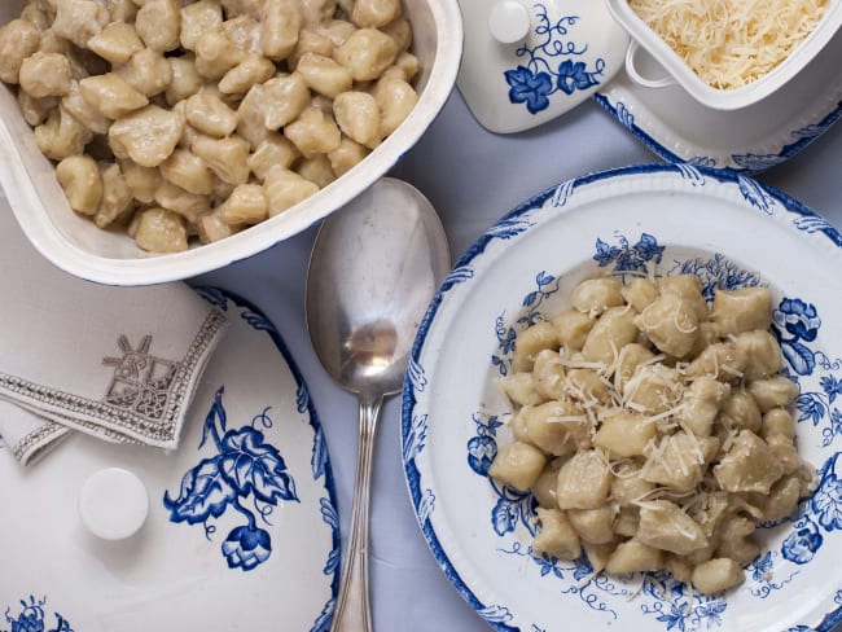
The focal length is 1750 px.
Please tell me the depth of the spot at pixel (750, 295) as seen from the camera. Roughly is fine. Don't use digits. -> Thirty-two inches.
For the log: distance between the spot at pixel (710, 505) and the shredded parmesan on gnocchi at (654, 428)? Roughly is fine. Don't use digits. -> Two inches.
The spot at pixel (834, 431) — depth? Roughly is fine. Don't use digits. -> Thirty-three inches.
